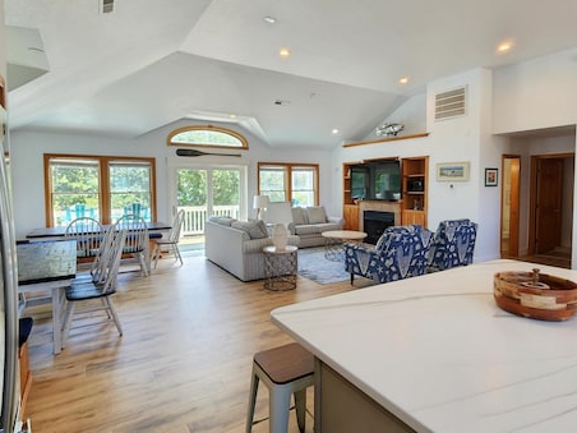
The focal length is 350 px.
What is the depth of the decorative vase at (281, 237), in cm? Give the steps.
Edge pixels: (281, 223), (279, 250)
Actual span ≈ 38.0 cm
Apparent span = √((281 − 279)² + (250 − 223)²) = 27 px
Distance = focal length × actual span ÷ apparent span = 350 × 38.0 ÷ 27 = 492.6 cm
